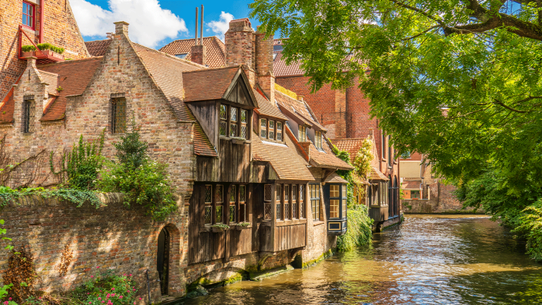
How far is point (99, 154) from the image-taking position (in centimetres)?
1526

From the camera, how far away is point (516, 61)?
22.6 ft

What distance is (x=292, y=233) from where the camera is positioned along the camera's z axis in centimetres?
1848

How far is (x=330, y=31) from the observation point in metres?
8.36

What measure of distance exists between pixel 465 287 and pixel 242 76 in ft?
35.0

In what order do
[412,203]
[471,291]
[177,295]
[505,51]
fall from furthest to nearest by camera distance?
[412,203]
[471,291]
[177,295]
[505,51]

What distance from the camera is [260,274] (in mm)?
17734

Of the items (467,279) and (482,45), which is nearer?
(482,45)

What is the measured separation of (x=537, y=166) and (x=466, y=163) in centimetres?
112

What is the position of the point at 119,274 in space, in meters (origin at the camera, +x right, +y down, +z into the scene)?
(-3.74, 3.01, 12.02)

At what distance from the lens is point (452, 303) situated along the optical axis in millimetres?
14586

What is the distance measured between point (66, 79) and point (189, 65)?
15.2 feet

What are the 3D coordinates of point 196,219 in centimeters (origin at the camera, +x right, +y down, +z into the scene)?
(-223, 198, 1449)

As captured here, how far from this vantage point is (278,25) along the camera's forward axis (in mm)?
8805

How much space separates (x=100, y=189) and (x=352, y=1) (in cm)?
901

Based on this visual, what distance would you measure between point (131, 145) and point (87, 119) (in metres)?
2.69

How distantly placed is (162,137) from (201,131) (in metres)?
1.23

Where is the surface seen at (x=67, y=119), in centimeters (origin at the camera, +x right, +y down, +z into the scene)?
(-678, -108, 1617)

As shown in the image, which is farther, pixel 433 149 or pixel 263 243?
pixel 263 243

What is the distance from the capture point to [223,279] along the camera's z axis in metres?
16.0

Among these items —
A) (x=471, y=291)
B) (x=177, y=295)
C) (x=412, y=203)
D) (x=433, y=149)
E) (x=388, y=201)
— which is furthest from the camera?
(x=412, y=203)

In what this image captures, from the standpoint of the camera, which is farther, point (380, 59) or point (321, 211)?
point (321, 211)

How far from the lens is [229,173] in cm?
1545
